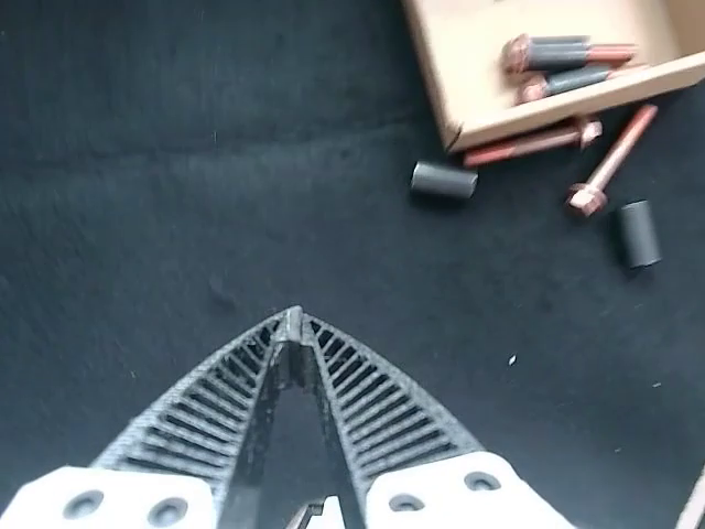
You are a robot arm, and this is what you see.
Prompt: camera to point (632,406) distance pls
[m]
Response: 0.275 m

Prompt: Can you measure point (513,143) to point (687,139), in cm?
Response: 10.8 cm

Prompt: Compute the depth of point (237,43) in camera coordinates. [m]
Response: 0.300 m

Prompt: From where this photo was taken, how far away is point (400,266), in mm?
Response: 281 mm

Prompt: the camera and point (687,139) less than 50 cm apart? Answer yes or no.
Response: yes

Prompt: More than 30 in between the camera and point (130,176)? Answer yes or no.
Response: no

